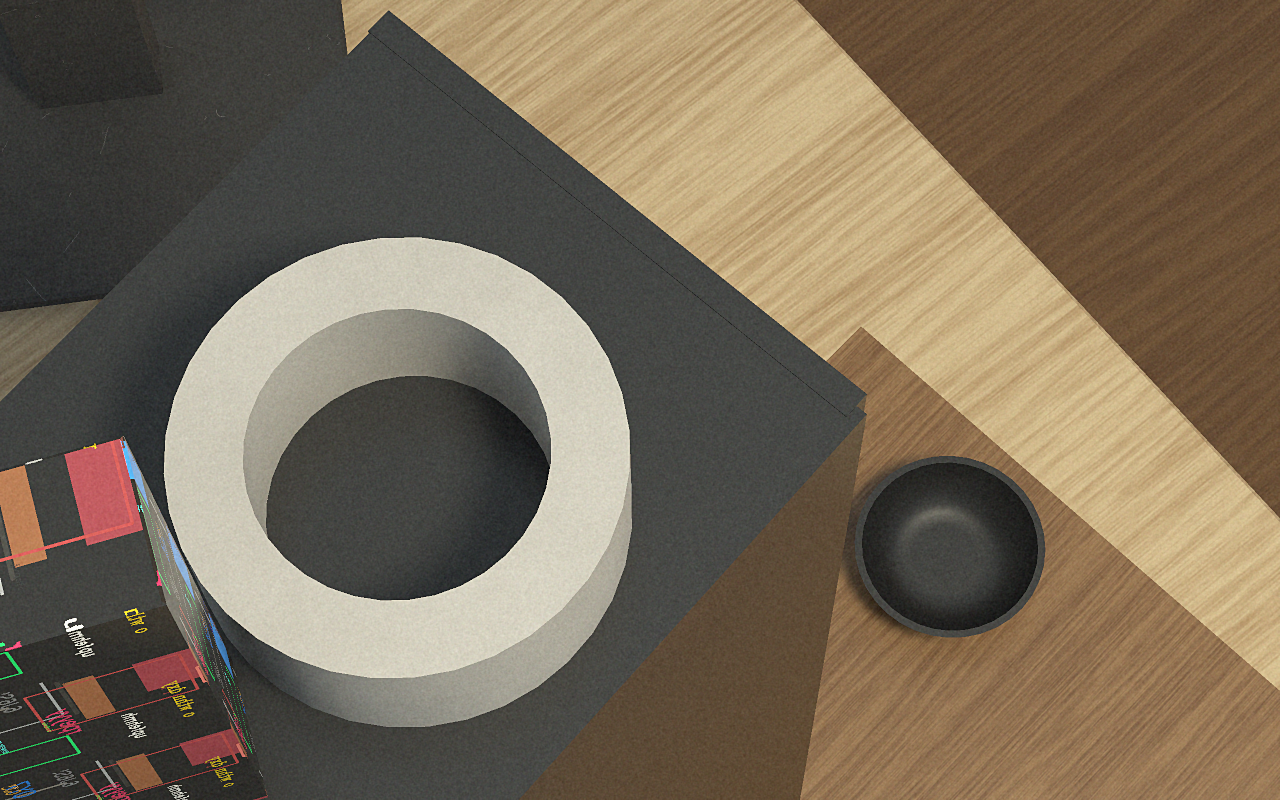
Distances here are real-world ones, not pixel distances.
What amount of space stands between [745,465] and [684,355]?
35 millimetres

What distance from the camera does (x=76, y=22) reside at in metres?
1.337

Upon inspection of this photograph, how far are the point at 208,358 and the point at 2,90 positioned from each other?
65.5cm

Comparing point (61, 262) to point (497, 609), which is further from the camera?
point (61, 262)

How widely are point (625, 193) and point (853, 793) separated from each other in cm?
28.5

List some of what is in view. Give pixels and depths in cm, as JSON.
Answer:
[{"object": "bowl", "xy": [950, 546], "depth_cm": 134.1}]

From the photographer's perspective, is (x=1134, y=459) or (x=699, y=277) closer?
(x=699, y=277)

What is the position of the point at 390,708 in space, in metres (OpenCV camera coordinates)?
(-0.062, 0.077, 0.792)

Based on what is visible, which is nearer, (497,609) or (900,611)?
(497,609)

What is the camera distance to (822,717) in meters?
1.321

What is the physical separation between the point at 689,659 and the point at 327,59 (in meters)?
0.612

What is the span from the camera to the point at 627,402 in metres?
0.839

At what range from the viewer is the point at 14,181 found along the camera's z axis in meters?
1.396

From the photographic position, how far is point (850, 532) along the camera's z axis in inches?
53.07

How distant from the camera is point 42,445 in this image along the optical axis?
2.744ft

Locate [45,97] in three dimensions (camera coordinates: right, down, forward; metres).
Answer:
(-0.261, -0.133, 1.398)

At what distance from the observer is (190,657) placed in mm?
678

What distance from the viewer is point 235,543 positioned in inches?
30.56
